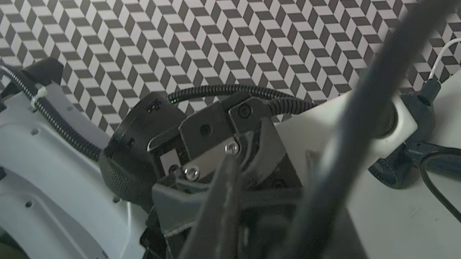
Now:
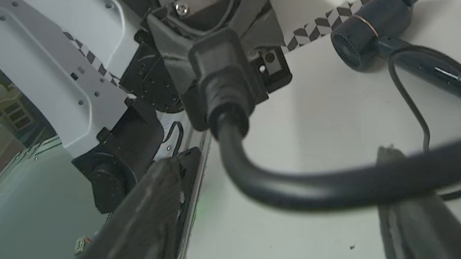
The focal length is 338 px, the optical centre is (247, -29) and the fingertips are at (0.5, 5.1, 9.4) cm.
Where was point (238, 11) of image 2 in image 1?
[254, 162]
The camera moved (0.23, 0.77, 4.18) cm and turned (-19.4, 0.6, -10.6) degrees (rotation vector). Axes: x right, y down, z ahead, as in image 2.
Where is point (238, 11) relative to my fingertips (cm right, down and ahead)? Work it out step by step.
Same point in image 1: (254, 162)
Lens distortion: small, but non-square pixels can throw off triangulation
Depth by eye: about 18.7 cm
Right of the camera = (x - centre x) * depth / focal length = (238 - 247) * 18.7 / 338 = -0.5 cm
Down from the camera = (y - centre y) * depth / focal length = (11 - (-29)) * 18.7 / 338 = 2.2 cm
From the fingertips = (right, down, depth) - fingertips = (-0.5, 2.2, 18.7) - (0.5, 5.1, 9.4) = (-1.0, -2.9, 9.3) cm
Between the fingers? no
